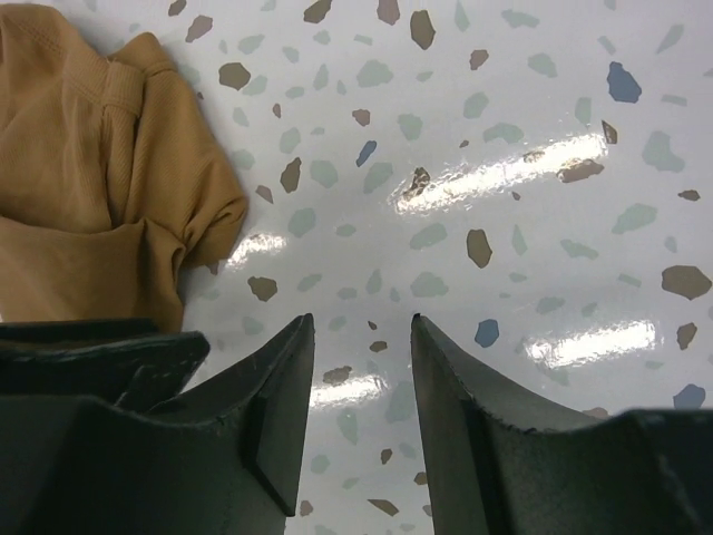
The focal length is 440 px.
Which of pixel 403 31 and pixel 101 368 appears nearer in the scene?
pixel 101 368

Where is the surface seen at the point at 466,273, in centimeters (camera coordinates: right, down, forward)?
(5.4, 0.0, 23.4)

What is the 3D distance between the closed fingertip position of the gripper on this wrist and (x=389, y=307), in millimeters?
98

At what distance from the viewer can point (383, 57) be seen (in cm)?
23.6

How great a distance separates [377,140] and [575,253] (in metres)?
0.119

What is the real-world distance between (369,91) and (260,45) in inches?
2.88

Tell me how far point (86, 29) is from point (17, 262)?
0.163 meters

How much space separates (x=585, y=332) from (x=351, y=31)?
0.203 meters

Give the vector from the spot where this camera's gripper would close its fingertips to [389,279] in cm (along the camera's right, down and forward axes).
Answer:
(1.5, -1.5, 9.5)

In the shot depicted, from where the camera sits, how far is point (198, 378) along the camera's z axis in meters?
0.282

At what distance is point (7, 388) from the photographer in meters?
0.133

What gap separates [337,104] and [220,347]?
163mm

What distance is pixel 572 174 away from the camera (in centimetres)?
21.7

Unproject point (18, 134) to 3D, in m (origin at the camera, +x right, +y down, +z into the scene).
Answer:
(-0.209, -0.084, 0.260)

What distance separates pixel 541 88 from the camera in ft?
0.713

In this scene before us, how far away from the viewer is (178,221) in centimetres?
25.1

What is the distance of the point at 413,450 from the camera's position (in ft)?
0.817

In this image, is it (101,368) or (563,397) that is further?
(563,397)

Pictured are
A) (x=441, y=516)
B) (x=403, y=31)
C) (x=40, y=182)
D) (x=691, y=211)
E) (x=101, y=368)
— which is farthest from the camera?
(x=40, y=182)

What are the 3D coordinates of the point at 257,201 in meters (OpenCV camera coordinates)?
(-0.064, -0.044, 0.262)

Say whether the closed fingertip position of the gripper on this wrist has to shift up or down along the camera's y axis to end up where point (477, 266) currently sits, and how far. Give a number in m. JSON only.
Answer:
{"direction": "up", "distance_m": 0.022}

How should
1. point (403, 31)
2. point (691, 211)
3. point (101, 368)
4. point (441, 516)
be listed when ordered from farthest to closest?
point (403, 31)
point (691, 211)
point (101, 368)
point (441, 516)

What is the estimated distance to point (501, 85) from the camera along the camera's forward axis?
8.73 inches

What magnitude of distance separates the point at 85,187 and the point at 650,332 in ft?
0.988

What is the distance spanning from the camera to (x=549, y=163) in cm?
21.9

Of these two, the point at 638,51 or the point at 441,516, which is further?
the point at 638,51

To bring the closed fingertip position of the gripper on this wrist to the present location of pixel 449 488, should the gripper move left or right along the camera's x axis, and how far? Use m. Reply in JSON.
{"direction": "right", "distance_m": 0.018}
